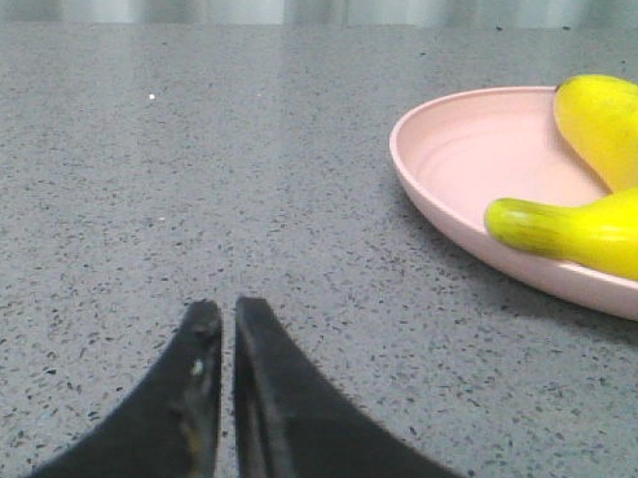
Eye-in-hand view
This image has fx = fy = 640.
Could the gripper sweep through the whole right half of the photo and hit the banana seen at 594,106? yes
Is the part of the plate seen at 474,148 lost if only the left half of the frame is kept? yes
